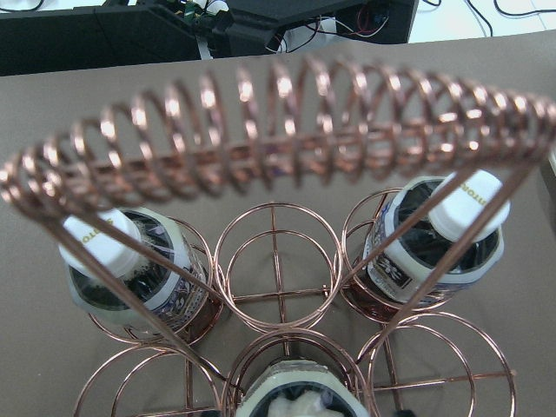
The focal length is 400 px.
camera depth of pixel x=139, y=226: 20 centimeters
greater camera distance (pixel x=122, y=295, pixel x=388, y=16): pixel x=388, y=16
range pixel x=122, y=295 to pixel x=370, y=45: 46 centimeters
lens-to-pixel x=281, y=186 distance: 42 centimeters
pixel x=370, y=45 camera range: 50 centimeters
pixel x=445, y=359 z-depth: 35 centimeters
